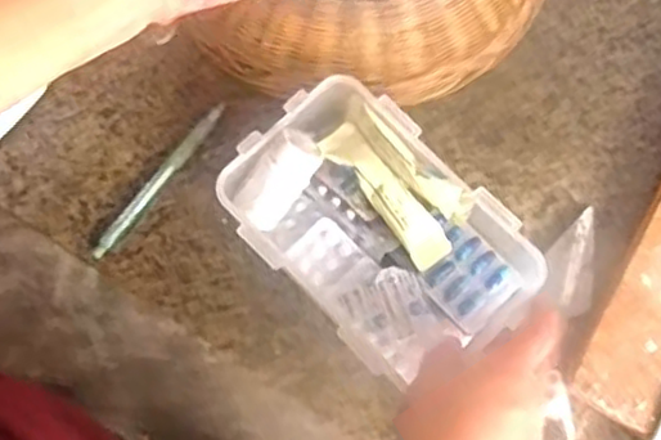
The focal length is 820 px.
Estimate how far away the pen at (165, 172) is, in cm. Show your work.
Edges: (224, 106), (93, 259)
Actual size across the line of sight ≈ 14.0 cm
Apparent size = √((224 − 93)² + (259 − 106)²) = 201 px
Depth = focal length × actual size ÷ apparent size = 820 × 14.0 ÷ 201 = 57.1 cm
